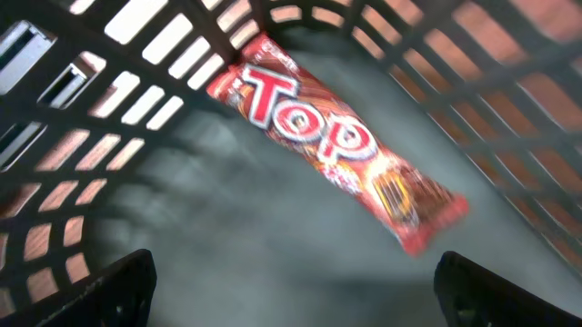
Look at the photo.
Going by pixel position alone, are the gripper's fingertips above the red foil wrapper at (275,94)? No.
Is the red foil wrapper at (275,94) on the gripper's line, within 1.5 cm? No.
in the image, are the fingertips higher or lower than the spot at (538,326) Higher.
